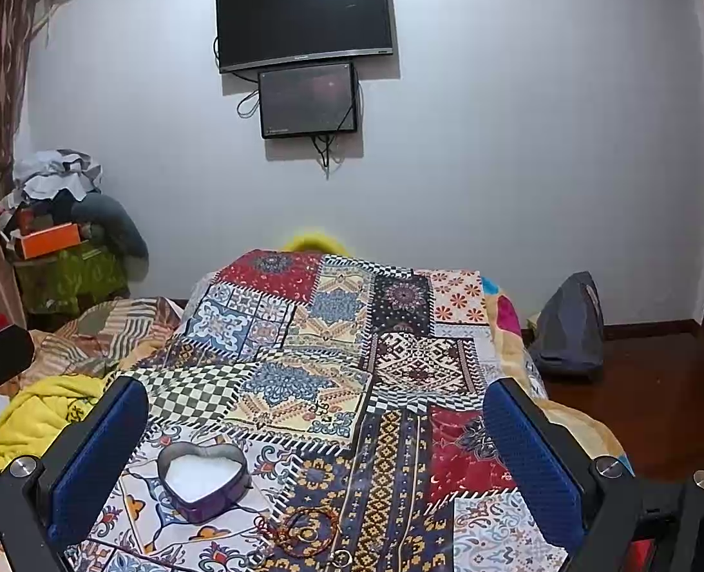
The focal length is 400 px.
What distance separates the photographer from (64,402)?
559mm

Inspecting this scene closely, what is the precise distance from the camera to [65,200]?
1403 mm

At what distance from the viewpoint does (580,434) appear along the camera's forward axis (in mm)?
411

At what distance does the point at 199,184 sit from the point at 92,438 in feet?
5.92

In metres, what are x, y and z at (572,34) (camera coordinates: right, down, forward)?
(0.987, -1.055, 1.266)

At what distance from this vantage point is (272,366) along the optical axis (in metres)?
0.60

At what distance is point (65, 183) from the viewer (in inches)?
55.36

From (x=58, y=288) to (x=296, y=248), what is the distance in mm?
1116

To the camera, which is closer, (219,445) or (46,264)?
(219,445)

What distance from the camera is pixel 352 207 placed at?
5.442 ft

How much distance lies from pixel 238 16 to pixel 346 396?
1578mm

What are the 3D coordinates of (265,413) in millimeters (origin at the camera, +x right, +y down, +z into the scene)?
(-107, 164, 481)

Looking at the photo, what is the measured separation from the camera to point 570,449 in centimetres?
7.9

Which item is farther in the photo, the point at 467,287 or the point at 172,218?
the point at 172,218

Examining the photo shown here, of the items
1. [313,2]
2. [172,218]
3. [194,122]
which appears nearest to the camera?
[313,2]

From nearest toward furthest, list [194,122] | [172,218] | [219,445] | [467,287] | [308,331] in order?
[219,445]
[308,331]
[467,287]
[194,122]
[172,218]

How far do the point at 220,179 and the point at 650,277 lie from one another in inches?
84.50

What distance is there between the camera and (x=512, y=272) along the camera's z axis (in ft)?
5.49

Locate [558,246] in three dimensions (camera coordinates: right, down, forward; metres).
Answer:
(0.928, -0.167, 1.601)

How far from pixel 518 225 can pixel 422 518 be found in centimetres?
149.5

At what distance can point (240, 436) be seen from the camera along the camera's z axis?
45.5 centimetres

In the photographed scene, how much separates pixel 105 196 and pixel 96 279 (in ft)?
1.30

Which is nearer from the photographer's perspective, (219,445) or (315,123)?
(219,445)
